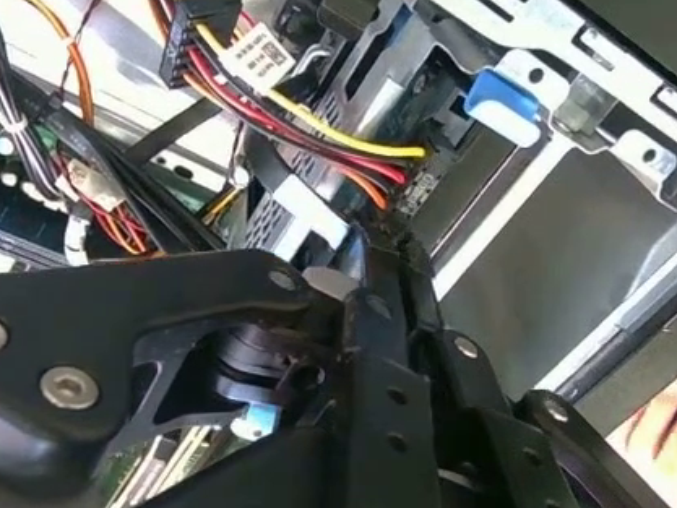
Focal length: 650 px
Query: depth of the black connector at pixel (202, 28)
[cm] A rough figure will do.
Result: 15 cm
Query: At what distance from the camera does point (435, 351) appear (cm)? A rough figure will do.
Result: 12 cm
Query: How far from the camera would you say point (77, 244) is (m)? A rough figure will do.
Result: 0.24 m
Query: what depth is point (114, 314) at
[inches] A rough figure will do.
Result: 3 in
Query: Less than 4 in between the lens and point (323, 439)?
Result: Yes
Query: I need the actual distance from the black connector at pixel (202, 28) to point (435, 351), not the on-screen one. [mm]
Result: 89 mm
